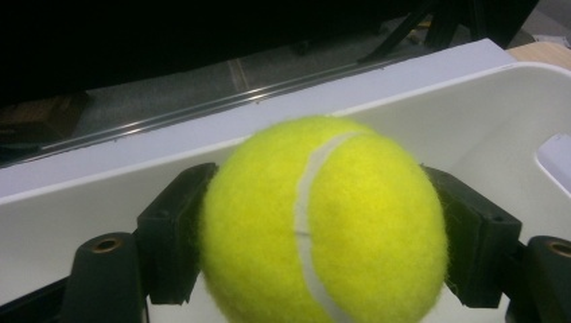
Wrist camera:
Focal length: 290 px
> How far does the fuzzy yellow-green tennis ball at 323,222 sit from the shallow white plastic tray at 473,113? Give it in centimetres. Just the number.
13.2
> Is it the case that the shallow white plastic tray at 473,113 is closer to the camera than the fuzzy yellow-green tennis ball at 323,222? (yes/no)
No.
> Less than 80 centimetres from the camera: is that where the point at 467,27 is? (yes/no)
No.
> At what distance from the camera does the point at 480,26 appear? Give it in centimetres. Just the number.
110.0
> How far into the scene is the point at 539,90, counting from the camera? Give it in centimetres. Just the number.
13.7
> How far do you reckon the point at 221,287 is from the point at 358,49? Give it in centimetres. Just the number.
140.5
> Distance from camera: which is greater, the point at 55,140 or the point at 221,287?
point at 55,140
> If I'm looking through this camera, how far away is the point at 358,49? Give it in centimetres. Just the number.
131.8
